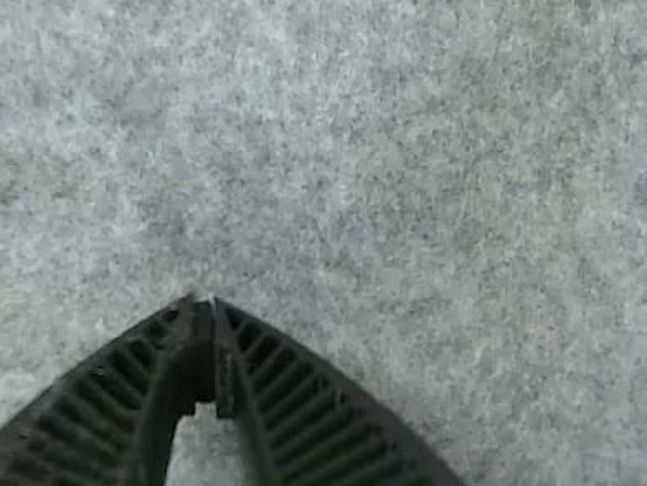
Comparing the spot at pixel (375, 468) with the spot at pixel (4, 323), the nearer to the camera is the spot at pixel (375, 468).
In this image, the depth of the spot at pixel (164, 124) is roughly 5.2 inches.
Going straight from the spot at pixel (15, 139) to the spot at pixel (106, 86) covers 0.7 inches.
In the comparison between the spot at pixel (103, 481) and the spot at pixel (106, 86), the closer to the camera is the spot at pixel (103, 481).
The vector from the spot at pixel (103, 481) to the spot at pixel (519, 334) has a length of 3.1 inches.
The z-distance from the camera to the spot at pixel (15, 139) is 5.1 inches.
